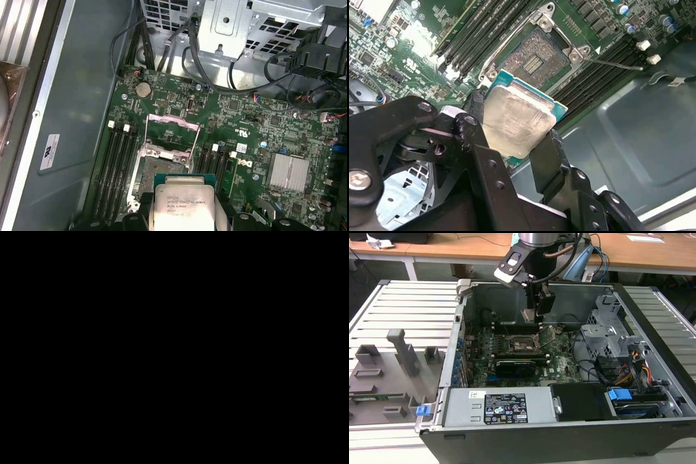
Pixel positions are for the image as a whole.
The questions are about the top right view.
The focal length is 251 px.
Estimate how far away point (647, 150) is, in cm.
21.0
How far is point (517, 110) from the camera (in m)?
0.140
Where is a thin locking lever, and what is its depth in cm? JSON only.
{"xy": [617, 65], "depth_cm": 25.4}
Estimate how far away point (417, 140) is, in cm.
10.1
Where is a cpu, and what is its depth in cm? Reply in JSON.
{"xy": [517, 119], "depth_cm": 14.4}
